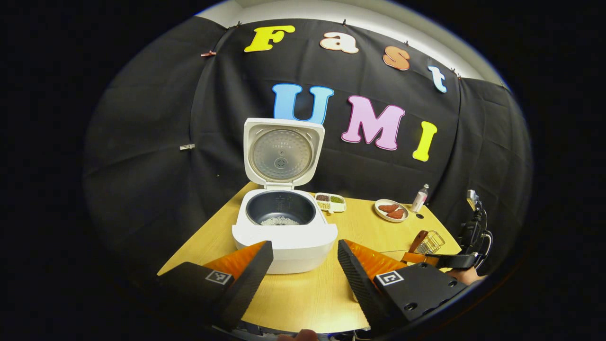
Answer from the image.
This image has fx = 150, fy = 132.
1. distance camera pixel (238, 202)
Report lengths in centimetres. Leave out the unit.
63.0
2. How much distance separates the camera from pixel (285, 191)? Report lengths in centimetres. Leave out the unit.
50.2
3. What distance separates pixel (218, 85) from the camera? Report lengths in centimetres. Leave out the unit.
64.2
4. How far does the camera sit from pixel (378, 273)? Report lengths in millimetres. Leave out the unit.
74
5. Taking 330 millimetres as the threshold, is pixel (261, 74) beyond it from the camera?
yes
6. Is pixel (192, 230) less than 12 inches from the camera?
no
